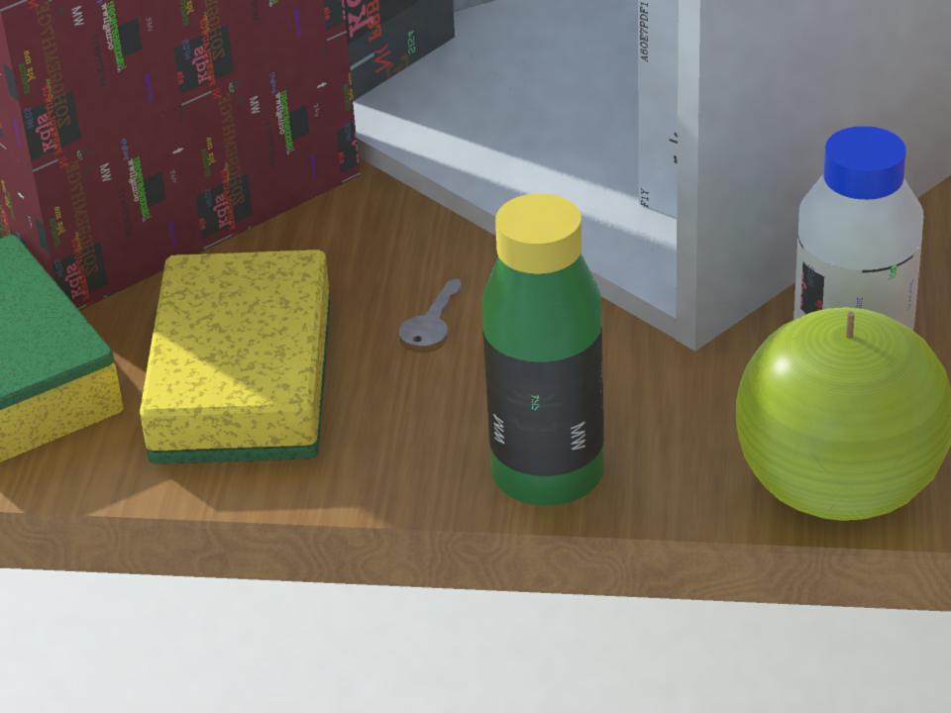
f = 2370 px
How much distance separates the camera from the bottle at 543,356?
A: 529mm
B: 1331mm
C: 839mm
C
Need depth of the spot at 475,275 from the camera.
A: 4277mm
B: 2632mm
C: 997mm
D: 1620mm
C
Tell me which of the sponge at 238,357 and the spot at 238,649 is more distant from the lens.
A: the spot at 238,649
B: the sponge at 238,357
A
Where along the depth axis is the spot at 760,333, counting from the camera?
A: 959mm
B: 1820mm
A
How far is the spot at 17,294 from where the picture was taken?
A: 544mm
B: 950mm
B
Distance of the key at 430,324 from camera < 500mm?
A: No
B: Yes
A
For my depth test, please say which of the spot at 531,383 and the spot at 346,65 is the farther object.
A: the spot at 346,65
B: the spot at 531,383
A
